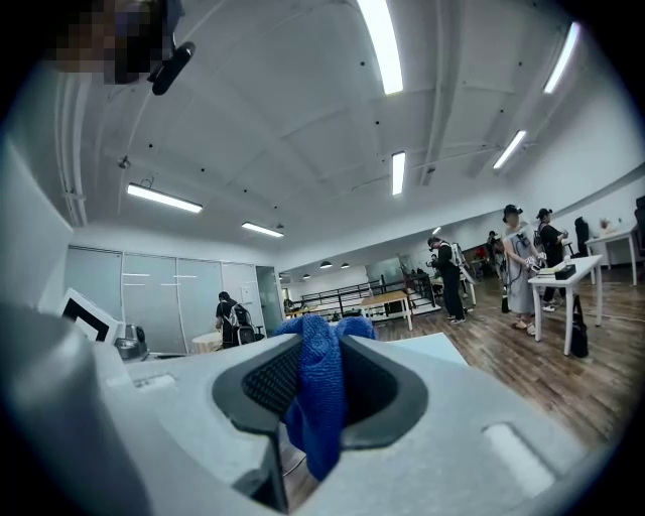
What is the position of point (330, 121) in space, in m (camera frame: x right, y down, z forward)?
(0.069, -2.174, 1.912)

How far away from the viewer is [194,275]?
2587mm

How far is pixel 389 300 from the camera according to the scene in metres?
2.85

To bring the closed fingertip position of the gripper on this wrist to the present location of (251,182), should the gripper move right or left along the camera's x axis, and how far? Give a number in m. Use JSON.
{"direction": "left", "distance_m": 1.559}

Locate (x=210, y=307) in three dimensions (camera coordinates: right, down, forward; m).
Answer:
(-2.494, 1.059, 2.730)

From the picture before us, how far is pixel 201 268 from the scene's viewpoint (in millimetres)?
2766

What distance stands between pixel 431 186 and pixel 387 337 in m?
4.13

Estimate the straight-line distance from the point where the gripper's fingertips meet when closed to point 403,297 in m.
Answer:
3.17

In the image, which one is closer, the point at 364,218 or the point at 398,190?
the point at 398,190

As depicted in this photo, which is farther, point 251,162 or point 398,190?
point 398,190

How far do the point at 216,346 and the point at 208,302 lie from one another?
131.4 centimetres

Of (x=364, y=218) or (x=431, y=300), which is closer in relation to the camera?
(x=431, y=300)

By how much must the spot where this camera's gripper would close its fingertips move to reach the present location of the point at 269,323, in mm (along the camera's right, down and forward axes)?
(-1850, 2072, 4532)

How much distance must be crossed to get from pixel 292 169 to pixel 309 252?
2.55 metres

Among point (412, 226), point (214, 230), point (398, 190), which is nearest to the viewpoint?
point (398, 190)

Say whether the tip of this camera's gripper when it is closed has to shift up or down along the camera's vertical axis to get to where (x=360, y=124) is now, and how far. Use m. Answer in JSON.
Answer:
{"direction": "up", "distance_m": 2.288}

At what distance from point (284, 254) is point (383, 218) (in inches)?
132.26

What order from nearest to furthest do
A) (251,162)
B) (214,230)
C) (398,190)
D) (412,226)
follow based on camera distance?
(251,162) < (398,190) < (214,230) < (412,226)

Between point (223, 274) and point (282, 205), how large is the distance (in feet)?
7.64

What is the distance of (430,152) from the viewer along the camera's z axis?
242.9 centimetres

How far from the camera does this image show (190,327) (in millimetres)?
2228

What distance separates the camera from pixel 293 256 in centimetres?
496.8

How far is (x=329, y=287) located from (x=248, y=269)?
2.99m

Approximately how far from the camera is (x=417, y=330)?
2547mm

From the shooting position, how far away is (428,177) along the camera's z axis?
10.881 ft

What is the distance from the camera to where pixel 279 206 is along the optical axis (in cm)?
387.0

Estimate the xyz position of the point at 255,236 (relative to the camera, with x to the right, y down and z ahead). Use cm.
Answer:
(-218.3, -70.3, 444.1)
